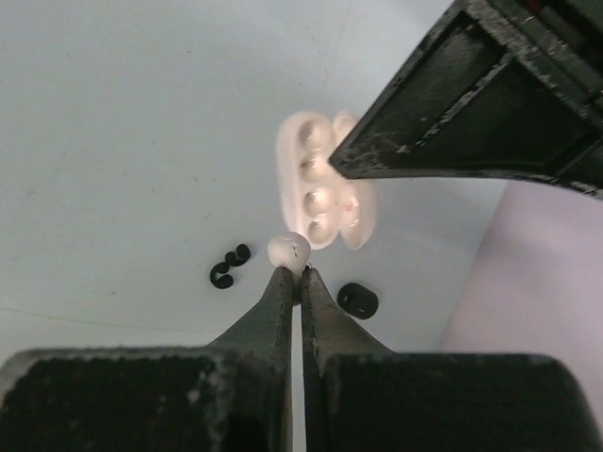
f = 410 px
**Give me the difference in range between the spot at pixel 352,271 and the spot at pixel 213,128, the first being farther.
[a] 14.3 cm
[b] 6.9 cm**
a

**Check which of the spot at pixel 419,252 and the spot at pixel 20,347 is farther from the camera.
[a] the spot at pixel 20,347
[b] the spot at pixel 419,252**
b

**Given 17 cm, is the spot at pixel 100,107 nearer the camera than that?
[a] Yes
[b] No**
b

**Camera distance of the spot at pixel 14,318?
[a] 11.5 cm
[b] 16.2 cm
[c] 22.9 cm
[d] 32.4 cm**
d

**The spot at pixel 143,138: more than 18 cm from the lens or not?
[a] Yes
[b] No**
a

